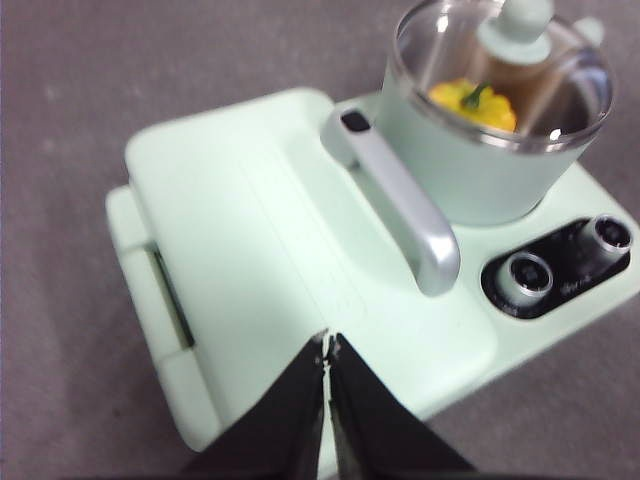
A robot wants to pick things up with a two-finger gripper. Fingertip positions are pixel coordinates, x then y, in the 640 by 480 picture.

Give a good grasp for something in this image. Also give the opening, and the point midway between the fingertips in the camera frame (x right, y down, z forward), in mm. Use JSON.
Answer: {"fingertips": [[357, 237], [460, 230]], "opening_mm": 69, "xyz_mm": [52, -4, 291]}

